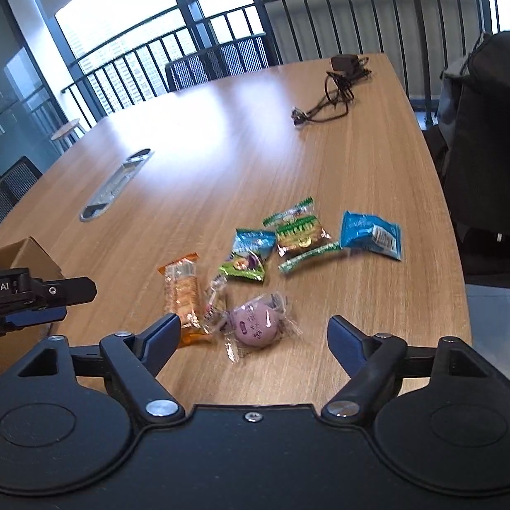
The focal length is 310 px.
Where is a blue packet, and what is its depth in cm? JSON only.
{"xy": [365, 232], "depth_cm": 27.9}
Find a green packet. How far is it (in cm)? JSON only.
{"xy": [289, 265], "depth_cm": 30.1}
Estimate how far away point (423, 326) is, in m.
0.224
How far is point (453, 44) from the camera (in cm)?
110.9
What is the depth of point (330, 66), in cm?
74.3
